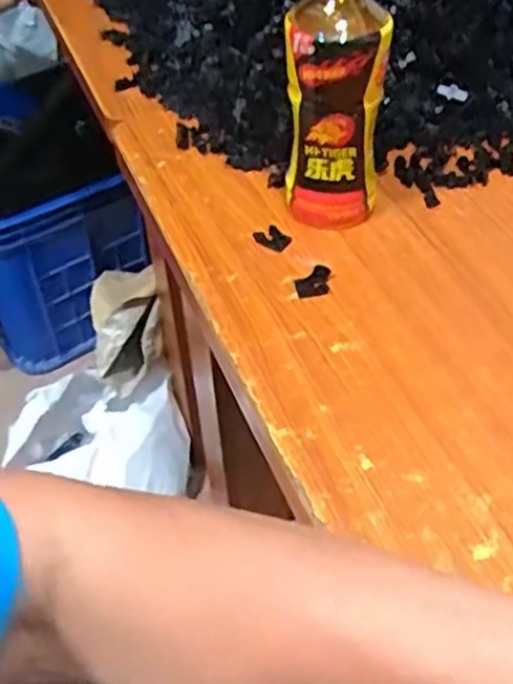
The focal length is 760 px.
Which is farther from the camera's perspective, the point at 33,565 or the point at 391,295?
the point at 391,295

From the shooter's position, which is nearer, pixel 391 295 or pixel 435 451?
pixel 435 451

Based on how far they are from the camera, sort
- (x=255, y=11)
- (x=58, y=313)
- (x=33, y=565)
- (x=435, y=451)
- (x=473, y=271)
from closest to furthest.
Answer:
(x=33, y=565), (x=435, y=451), (x=473, y=271), (x=255, y=11), (x=58, y=313)

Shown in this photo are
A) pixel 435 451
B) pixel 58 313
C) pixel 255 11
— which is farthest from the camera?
pixel 58 313

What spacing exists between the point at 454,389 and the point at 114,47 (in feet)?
1.801

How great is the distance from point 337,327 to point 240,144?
22.1cm

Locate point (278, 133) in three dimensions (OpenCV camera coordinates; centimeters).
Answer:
(1.9, -17.4, 63.1)

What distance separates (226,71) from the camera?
702 millimetres

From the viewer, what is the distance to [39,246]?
1164 millimetres

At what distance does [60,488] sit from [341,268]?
30.8 cm

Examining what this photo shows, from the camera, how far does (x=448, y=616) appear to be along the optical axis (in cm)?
28.4

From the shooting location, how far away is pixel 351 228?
0.578 meters

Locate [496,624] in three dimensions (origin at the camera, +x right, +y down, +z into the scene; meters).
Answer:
(0.090, 0.106, 0.285)

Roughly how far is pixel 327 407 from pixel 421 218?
0.207 metres

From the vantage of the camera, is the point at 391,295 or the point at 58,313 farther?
the point at 58,313

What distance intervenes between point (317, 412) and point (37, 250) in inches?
32.44

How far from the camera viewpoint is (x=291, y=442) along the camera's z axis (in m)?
0.442

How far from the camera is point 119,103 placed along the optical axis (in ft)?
2.376

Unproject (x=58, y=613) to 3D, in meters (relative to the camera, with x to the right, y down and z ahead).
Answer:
(-0.070, 0.096, 0.277)

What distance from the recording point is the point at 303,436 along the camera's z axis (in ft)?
1.457

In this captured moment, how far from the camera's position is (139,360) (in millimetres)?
1057

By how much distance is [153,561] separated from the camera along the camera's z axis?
28.2 centimetres

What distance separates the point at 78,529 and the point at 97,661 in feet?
0.162
